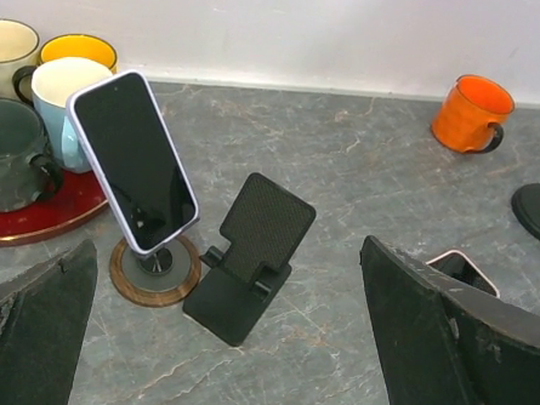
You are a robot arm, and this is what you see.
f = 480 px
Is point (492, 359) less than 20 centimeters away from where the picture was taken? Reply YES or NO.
YES
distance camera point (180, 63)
70.7 centimeters
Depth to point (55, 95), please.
45.7 centimeters
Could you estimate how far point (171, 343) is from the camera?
44.4 centimeters
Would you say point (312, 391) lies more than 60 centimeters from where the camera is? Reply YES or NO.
NO
